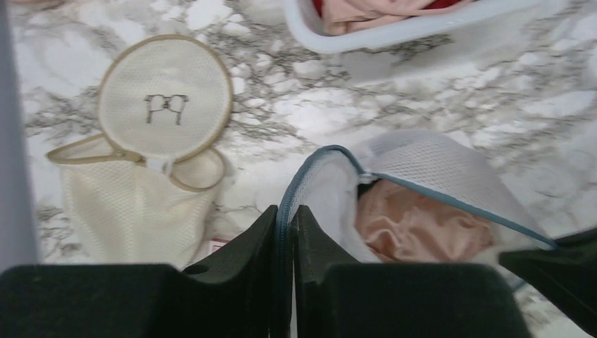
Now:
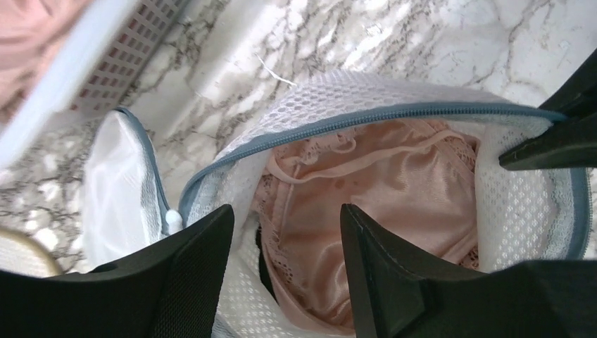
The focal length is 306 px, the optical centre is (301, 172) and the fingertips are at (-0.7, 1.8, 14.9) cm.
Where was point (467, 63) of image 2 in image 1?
[551, 182]
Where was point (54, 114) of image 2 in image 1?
[362, 48]
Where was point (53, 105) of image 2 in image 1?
[370, 45]
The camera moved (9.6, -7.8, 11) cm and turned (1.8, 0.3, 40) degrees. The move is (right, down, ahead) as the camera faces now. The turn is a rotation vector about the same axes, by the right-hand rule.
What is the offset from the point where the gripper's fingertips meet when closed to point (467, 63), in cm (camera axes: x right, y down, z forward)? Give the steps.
Same point in image 1: (551, 182)
Lens distortion: small, but there's too little parallax to triangulate reliably
Depth ~ 23.1 cm
Right of the camera ~ 12.7 cm
Down from the camera ~ -8.3 cm
Offset = (right, down, depth) - fingertips = (12.7, -8.3, 23.1) - (-0.7, 1.8, 14.9) = (13.4, -10.1, 8.2) cm
Between the fingers? no
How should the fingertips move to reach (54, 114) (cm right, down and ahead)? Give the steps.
Same point in image 1: (362, 48)
Lens distortion: small
With the camera's turn undone = (362, 48) rotated by (-1.8, -0.3, -40) degrees = (270, 49)
Parallax in x = 270 - 54 = 216 px
Pixels from centre = 270 - 301 = -31 px
Depth = (focal length * move right - pixels from centre * move ahead) / parallax = (306 * 9.6 - (-31) * 11) / 216 = (2937.6 - (-341)) / 216 = 3278.6 / 216 = 15.2 cm
Right of the camera = (x - centre x) * depth / focal length = (54 - 301) * 15.2 / 306 = -12.3 cm
Down from the camera = (y - centre y) * depth / focal length = (114 - 172) * 15.2 / 306 = -2.9 cm
Offset = (right, down, depth) - fingertips = (-12.3, -2.9, 15.2) - (-0.7, 1.8, 14.9) = (-11.6, -4.7, 0.3) cm
Between the fingers? no
